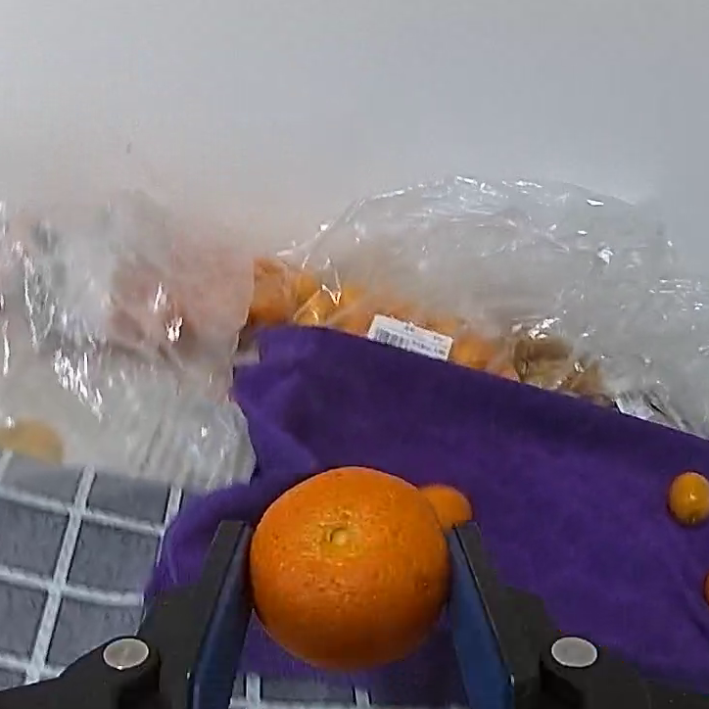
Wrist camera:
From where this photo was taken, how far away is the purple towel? That's 35.6 cm.
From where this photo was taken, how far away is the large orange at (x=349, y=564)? That's 10.0 cm.
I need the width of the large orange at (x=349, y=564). It measures about 3.6 cm.
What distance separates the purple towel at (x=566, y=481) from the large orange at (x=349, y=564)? roughly 29.2 cm
